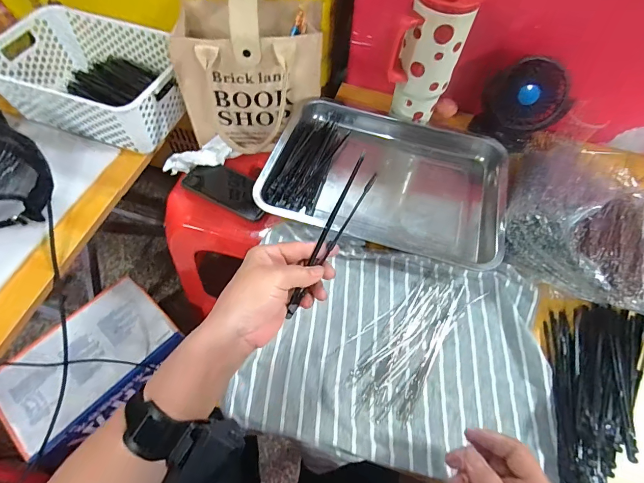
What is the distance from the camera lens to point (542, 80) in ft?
1.768

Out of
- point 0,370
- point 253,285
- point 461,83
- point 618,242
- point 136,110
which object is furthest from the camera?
point 0,370

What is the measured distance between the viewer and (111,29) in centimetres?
67.7

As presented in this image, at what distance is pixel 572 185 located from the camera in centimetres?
48.2

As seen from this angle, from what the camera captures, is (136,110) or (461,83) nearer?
(136,110)

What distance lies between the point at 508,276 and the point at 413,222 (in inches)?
5.78

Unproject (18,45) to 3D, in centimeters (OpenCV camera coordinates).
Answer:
(-54.0, -34.9, 64.4)

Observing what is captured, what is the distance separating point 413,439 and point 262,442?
0.593m

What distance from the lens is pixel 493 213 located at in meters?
0.524

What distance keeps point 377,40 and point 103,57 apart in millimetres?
535

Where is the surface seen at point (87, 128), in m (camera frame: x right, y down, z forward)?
(-0.406, -0.196, 0.628)

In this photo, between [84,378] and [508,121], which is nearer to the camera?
[508,121]

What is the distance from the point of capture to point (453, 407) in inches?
16.21

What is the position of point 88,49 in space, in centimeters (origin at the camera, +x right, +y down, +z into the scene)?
(-45.9, -37.9, 71.4)

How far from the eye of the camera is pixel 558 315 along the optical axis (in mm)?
474

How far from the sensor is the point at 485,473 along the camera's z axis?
11.95 inches

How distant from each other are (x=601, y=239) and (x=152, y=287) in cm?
102.5

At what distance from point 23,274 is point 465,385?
0.617 m

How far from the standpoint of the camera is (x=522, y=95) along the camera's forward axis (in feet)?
1.834

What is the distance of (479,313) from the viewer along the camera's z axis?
1.549 feet

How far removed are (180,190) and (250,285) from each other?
0.437 meters

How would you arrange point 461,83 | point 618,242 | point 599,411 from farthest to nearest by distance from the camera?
point 461,83 → point 618,242 → point 599,411
